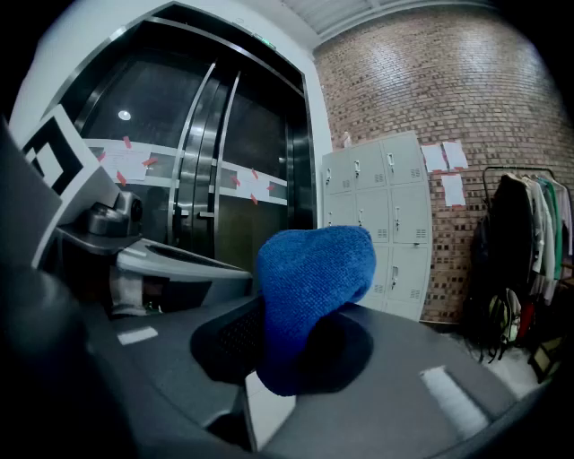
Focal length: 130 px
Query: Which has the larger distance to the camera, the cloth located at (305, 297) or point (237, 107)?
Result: point (237, 107)
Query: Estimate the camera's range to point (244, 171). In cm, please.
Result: approximately 99.6 cm
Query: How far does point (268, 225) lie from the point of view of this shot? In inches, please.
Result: approximately 45.6 in
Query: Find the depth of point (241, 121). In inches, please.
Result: approximately 37.6 in
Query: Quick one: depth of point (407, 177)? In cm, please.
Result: approximately 77.1 cm
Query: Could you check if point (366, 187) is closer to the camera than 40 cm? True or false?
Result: false
